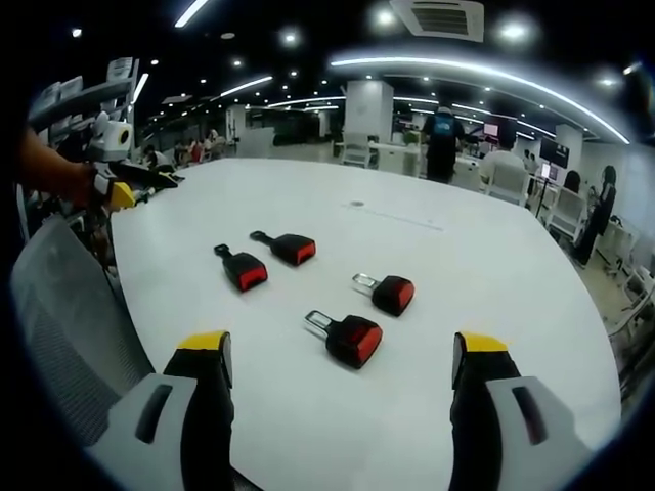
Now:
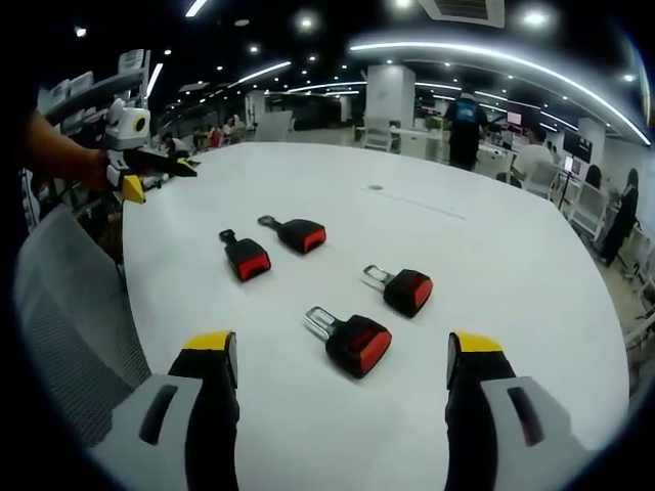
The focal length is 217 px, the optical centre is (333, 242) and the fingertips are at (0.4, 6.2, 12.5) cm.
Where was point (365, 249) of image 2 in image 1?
[351, 260]
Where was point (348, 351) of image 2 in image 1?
[347, 344]
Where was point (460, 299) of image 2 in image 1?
[440, 299]
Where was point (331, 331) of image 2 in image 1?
[329, 331]
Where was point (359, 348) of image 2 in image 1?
[356, 341]
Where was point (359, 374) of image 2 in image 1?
[357, 365]
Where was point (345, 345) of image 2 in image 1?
[343, 339]
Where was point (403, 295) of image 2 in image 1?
[389, 297]
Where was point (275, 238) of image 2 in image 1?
[268, 252]
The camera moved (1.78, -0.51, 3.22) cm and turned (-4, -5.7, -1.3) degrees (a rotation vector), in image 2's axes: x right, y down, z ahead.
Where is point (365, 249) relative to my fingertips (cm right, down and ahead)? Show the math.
In image 1: (351, 260)
Lens distortion: small
Without the rotation = (351, 260) rotated by (4, 5.7, 1.3) degrees = (373, 246)
Parallax in x = 373 − 365 = 8 px, too small to triangulate
Depth by eye ≈ 33.7 cm
Right of the camera = (x − centre x) × depth ÷ focal length = (365 − 333) × 33.7 ÷ 217 = 5.0 cm
Down from the camera = (y − centre y) × depth ÷ focal length = (249 − 242) × 33.7 ÷ 217 = 1.1 cm
From the fingertips = (right, down, depth) − fingertips = (5.0, 1.1, 33.7) − (0.4, 6.2, 12.5) = (4.6, -5.1, 21.2) cm
Between the fingers? no
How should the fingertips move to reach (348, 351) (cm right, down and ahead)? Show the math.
In image 1: (347, 344)
Lens distortion: small
Without the rotation = (347, 344) rotated by (4, 5.7, 1.3) degrees = (366, 328)
Parallax in y = 328 − 351 = -23 px
Pixels from centre = 328 − 242 = 86 px
Depth = (focal length × move down − pixels from centre × move ahead) ÷ parallax = (217 × (-0.51) − 86 × 3.22) ÷ (-23) = (-110.67 − 276.92) ÷ (-23) = -387.59 ÷ (-23) = 16.9 cm
Right of the camera ≈ 1.3 cm
Down from the camera ≈ 9.4 cm
From the fingertips = (right, down, depth) − fingertips = (1.3, 9.4, 16.9) − (0.4, 6.2, 12.5) = (0.9, 3.2, 4.4) cm
Between the fingers? no
